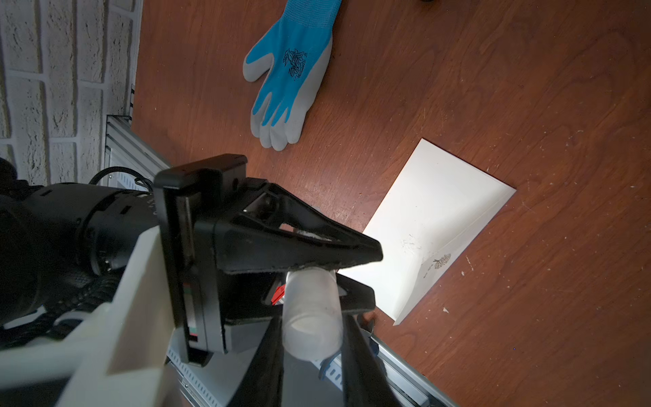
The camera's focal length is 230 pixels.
> What's the camera depth reading for the spot at pixel (388, 355) (cm)?
about 35.5 centimeters
> Let me know the depth of the spot at pixel (74, 177). (Unit: cm)
about 54.5 centimeters
> The white cylinder near (312, 316) and the spot at pixel (204, 39): which is further from the camera?
the spot at pixel (204, 39)
